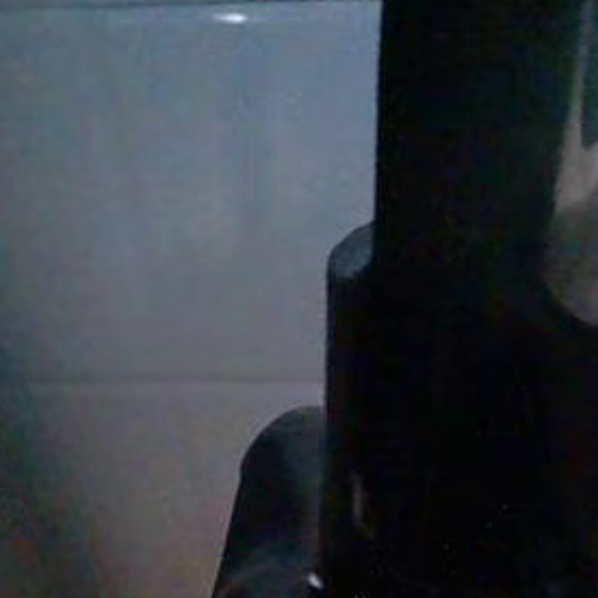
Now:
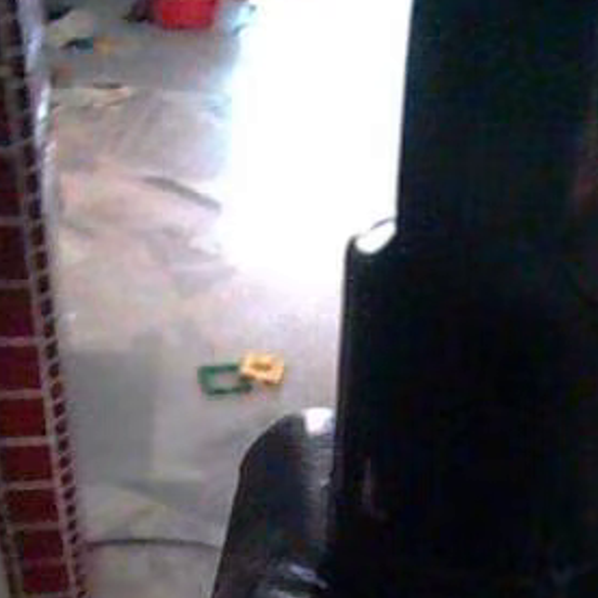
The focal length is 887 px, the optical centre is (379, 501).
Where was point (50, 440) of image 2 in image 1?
hidden
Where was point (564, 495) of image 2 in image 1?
on the gripper
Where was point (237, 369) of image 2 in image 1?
out of view
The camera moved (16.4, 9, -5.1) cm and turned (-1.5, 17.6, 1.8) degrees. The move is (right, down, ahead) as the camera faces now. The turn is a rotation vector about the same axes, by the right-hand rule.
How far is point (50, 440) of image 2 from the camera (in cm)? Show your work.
Same point in image 1: hidden, so can't triangulate
Depth ≈ 77.6 cm
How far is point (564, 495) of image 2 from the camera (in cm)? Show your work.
Same point in image 1: it moves with the camera, so can't triangulate
Depth ≈ 5.9 cm
